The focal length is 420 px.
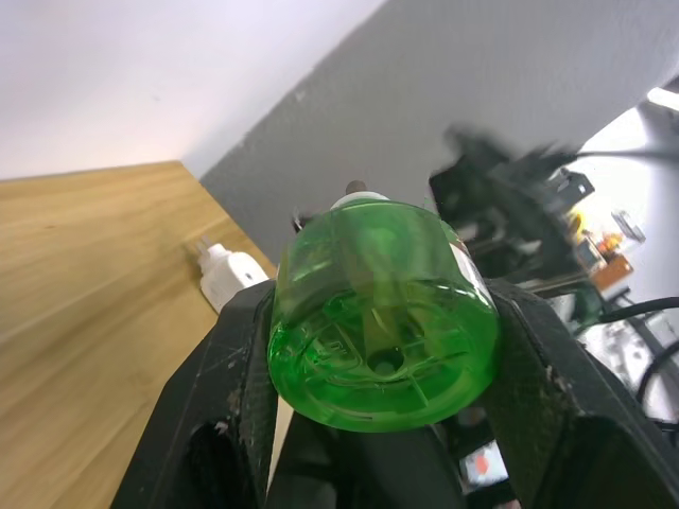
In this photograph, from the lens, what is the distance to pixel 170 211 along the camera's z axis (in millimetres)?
451

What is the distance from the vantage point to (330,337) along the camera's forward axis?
0.075 m

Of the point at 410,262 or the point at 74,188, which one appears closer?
the point at 410,262

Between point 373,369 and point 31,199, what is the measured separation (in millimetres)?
327

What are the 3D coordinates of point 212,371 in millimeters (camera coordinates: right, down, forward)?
(-20, 18, 65)

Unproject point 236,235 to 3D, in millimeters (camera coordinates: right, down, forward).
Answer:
(-138, -24, 557)

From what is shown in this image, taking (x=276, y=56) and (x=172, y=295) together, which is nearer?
(x=172, y=295)

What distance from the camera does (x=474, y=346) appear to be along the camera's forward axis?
7.6 centimetres

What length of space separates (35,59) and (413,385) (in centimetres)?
26.0

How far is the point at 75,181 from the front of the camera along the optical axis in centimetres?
35.4

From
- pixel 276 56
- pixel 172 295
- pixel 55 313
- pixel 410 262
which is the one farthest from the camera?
pixel 276 56

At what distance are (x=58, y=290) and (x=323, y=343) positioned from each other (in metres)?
0.267

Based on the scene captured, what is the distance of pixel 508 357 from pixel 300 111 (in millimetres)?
676

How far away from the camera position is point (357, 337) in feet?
0.246

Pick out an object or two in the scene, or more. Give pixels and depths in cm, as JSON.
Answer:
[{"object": "mosquito repellent heater", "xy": [228, 274], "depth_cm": 39.0}]

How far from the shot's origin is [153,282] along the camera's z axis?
353mm

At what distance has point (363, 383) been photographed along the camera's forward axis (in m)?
0.081

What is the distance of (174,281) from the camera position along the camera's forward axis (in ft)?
1.238
